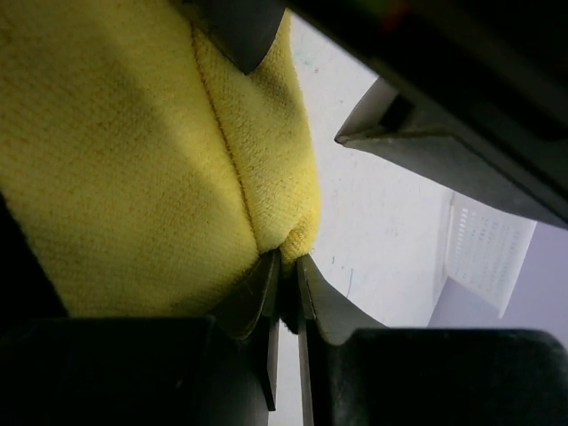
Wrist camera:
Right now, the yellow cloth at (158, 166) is 7.6 centimeters from the gripper tips.
